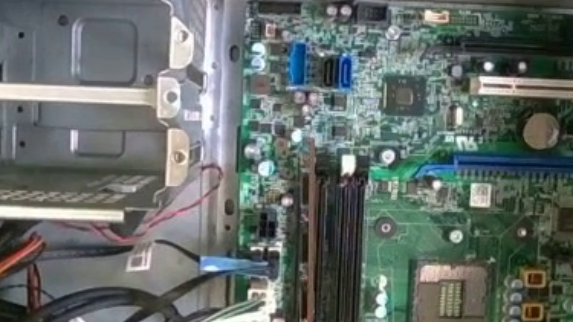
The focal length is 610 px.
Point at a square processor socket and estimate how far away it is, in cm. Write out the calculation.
Pixel: (448, 290)
Edges: (413, 299), (486, 299)
Span in pixels = 486 - 413 = 73 px
Actual span ≈ 4.1 cm
Distance = focal length * actual span / span in pixels = 610 * 4.1 / 73 = 34.3 cm
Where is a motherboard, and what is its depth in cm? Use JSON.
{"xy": [462, 188], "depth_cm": 32.7}
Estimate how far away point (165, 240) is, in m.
0.33
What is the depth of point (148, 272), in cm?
33.5
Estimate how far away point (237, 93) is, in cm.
32.9
